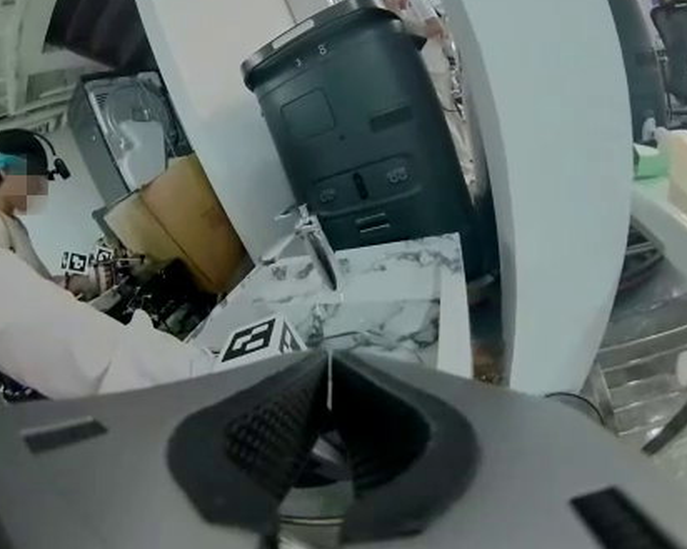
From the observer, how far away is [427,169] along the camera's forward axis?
64.7 cm

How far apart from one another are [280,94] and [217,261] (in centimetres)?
61.8

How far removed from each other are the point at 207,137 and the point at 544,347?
1.092 m

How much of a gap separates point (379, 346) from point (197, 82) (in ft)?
3.086

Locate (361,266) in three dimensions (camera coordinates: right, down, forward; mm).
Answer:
(33, -15, 477)

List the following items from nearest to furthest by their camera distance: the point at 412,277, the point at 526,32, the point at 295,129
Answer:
the point at 526,32 < the point at 412,277 < the point at 295,129

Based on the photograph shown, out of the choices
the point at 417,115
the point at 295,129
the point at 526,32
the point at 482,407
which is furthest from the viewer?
the point at 295,129

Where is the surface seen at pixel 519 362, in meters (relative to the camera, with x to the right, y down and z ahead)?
(0.417, 0.225, 0.541)

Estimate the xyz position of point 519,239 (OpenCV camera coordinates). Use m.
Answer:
(0.291, -0.048, 0.369)

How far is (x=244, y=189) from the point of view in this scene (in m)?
0.810

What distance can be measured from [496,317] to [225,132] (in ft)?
3.697

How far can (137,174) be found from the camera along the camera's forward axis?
110.8 centimetres

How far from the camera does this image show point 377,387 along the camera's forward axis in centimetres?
8.5

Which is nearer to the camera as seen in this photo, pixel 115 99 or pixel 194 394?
pixel 194 394

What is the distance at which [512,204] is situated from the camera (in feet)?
1.116

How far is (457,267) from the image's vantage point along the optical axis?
336 mm

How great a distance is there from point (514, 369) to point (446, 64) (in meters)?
1.985

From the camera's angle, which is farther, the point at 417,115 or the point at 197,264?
the point at 197,264

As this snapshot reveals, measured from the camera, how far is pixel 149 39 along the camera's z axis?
47.3cm

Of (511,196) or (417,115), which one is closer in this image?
(511,196)

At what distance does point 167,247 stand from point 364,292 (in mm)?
718

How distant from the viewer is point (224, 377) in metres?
0.079

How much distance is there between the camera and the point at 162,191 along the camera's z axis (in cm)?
65.5
